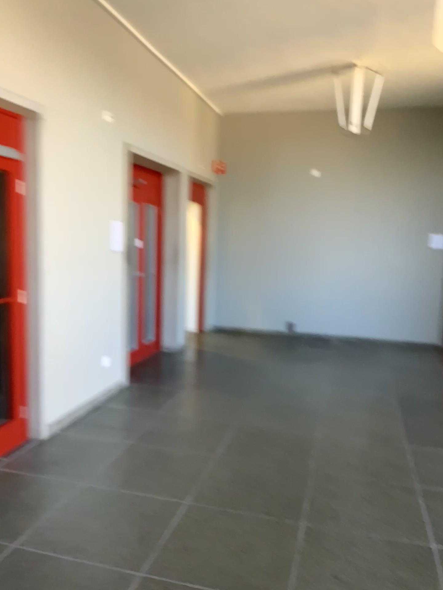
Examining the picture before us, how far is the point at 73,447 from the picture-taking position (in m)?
3.65

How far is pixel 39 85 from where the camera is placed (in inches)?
136

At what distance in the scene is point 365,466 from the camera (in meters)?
3.53

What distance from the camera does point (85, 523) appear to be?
8.90 feet

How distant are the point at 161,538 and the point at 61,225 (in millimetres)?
2366

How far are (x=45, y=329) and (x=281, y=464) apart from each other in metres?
1.99

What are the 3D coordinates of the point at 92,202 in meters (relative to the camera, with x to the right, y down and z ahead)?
(-1.12, -0.80, 4.30)

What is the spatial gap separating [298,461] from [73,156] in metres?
2.89

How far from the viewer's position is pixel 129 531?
267 cm

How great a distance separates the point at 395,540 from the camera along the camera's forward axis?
2.70 metres

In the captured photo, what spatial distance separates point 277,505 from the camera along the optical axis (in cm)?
298

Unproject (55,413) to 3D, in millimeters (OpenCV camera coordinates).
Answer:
(-1308, 929, 3928)

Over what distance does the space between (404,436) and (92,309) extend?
9.39 ft

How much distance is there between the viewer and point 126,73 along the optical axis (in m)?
4.73

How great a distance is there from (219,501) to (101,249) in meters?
2.49

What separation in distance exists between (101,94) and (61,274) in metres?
1.65

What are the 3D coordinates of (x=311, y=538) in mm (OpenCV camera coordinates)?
(484, 1303, 2689)

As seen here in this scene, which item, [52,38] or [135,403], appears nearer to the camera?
[52,38]

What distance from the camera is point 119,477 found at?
3.23m
